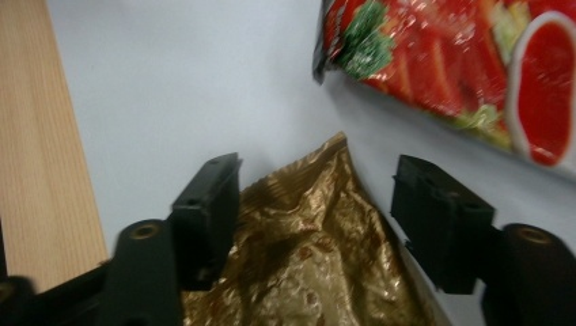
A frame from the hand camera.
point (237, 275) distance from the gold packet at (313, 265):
23 millimetres.
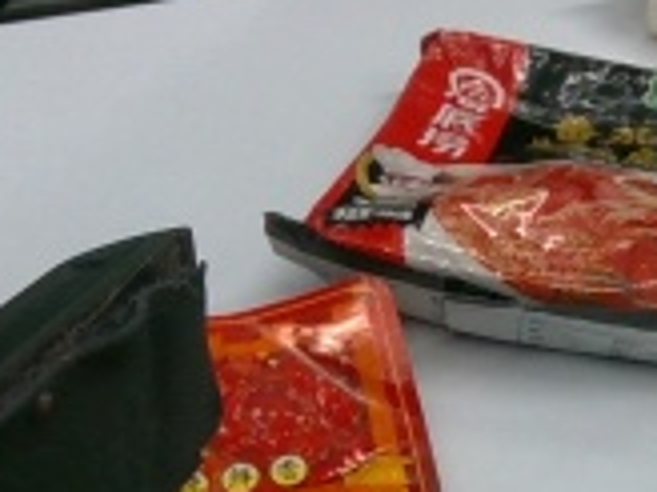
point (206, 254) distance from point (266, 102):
123 millimetres.
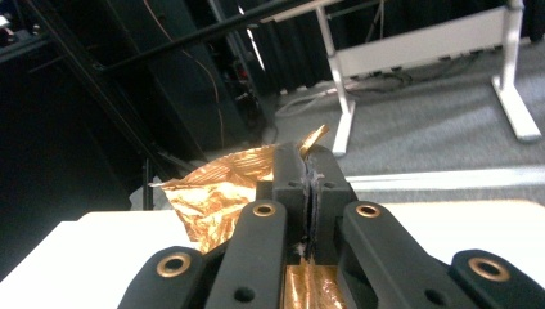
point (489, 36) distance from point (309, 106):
1040 millimetres.
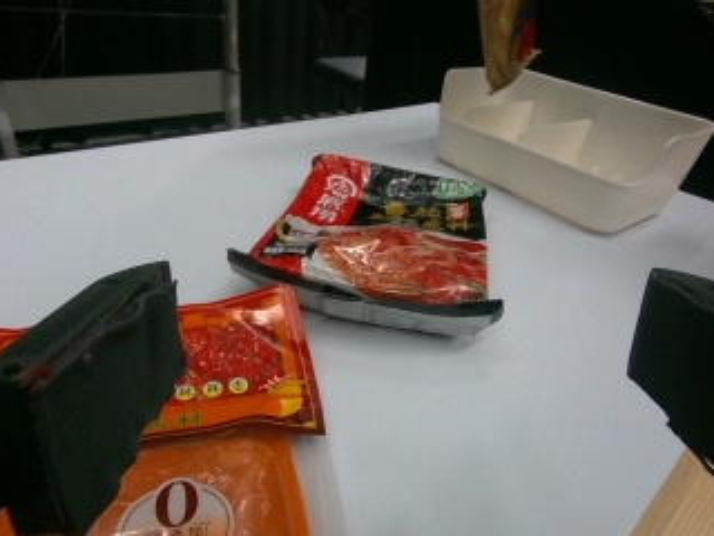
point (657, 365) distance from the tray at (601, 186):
355 millimetres.
